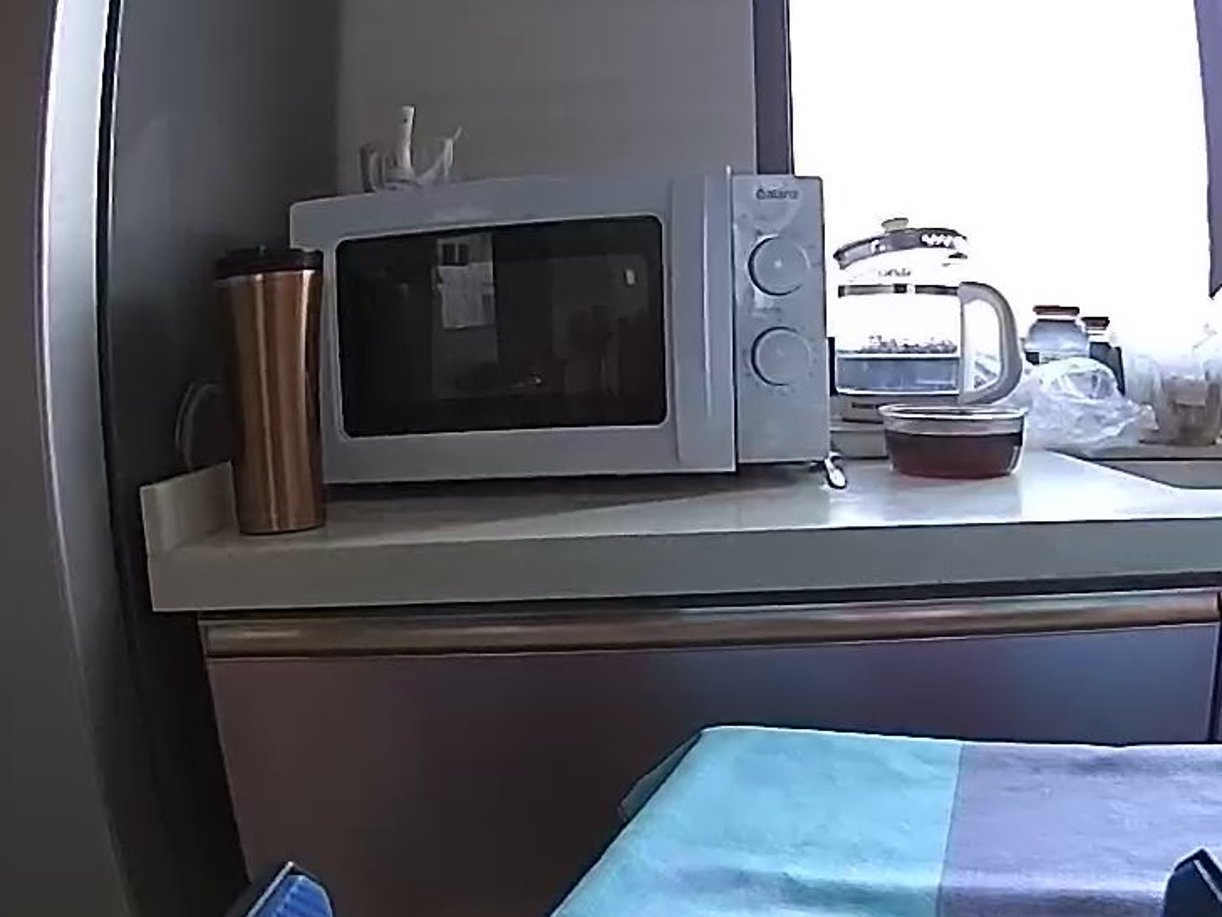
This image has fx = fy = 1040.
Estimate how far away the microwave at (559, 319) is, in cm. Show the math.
Physical size ≈ 23.6 cm
Endpoints: (553, 180), (566, 475)
Size in pixels = sqrt((566 - 553)^2 + (475 - 180)^2) = 295 px
Depth = focal length * physical size / size in pixels = 1040 * 23.6 / 295 = 83.2 cm
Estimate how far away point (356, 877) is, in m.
0.679
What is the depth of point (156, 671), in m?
0.634
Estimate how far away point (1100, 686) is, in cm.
69.0
